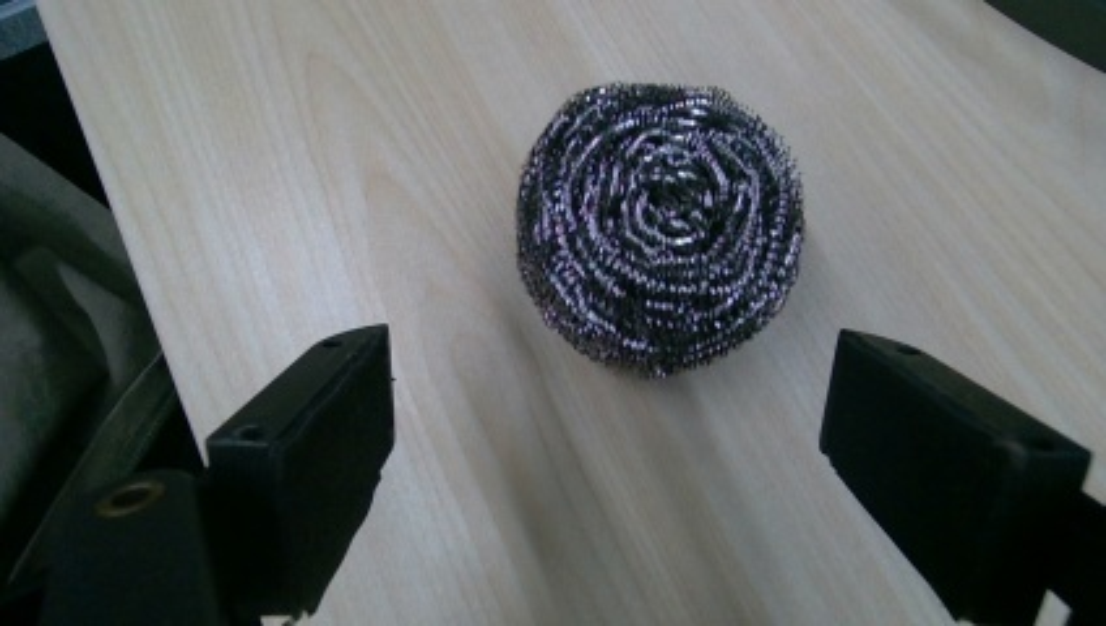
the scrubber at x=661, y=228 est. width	57 mm.
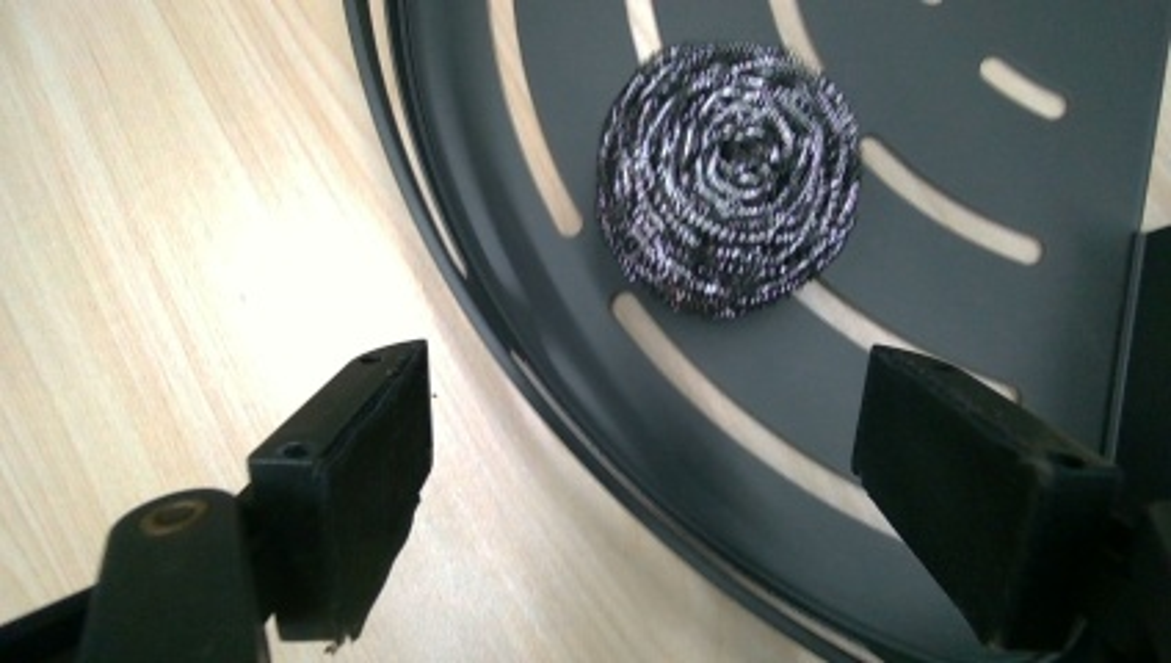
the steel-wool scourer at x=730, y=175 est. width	58 mm.
